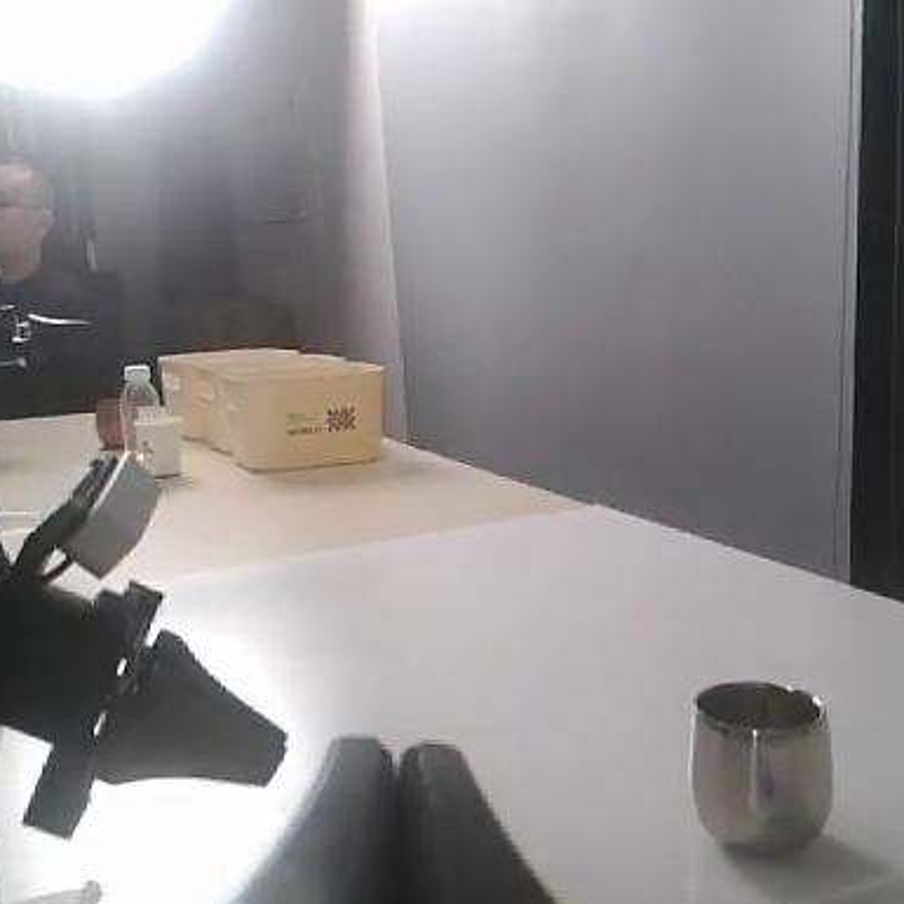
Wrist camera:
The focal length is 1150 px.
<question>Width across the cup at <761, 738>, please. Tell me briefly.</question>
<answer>Roughly 7.0 cm.</answer>
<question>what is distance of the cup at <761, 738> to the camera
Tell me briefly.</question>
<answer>Around 59.0 cm.</answer>
